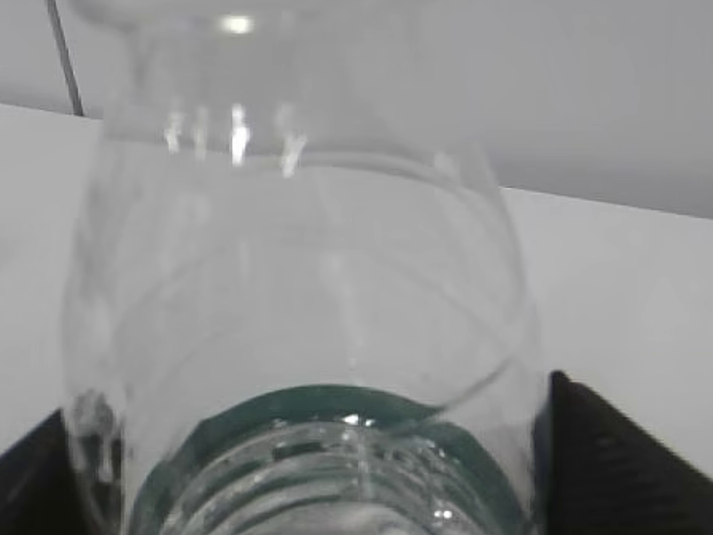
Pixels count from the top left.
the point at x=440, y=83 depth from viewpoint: 37 cm
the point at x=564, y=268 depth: 30 cm
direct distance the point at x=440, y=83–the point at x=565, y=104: 6 cm
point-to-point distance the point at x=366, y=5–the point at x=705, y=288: 19 cm
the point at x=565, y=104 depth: 34 cm
